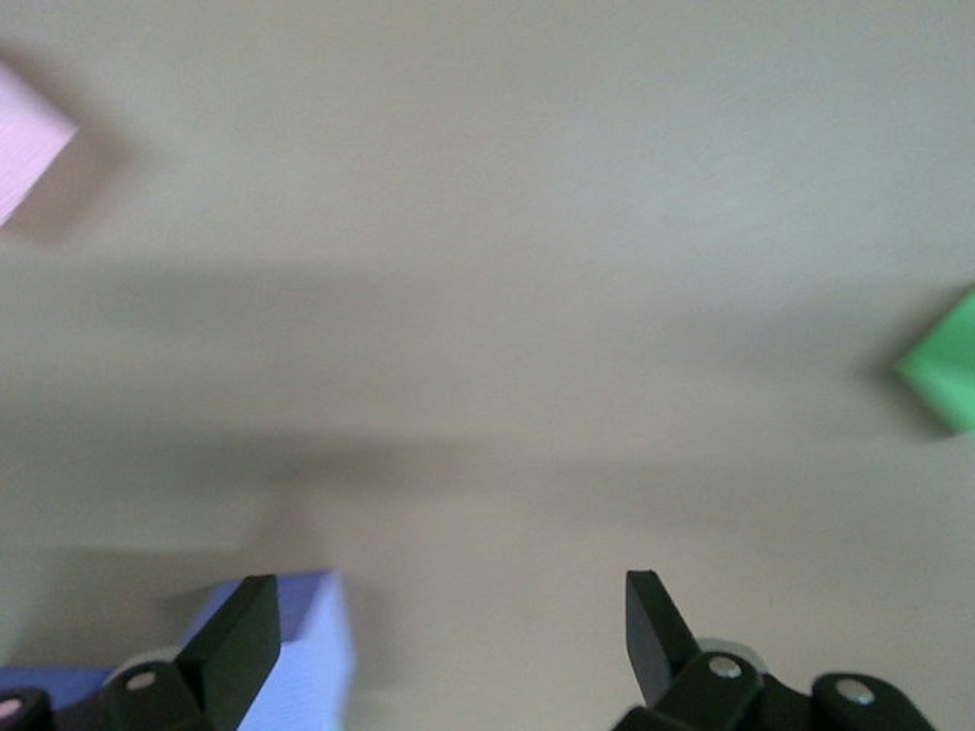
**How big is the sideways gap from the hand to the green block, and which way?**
Right by 24.0 cm

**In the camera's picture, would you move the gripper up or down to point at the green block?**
Up

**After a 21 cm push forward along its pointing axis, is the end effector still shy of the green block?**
No

